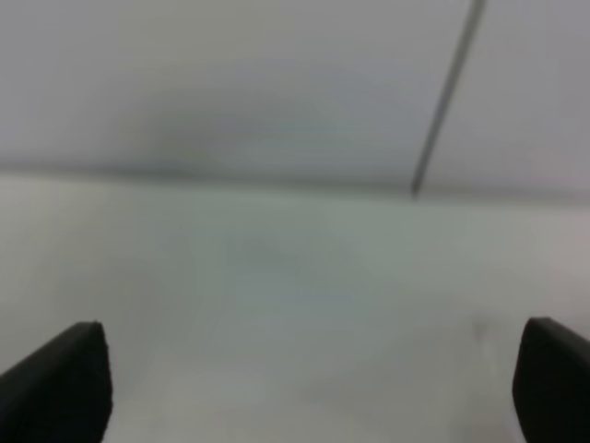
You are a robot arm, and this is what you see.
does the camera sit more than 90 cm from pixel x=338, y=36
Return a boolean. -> False
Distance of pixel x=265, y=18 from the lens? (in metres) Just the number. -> 0.378
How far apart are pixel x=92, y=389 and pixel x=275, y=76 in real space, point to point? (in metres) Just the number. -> 0.335
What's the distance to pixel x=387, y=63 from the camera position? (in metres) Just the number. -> 0.405
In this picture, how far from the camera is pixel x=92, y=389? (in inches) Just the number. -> 4.4
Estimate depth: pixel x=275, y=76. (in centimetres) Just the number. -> 41.4
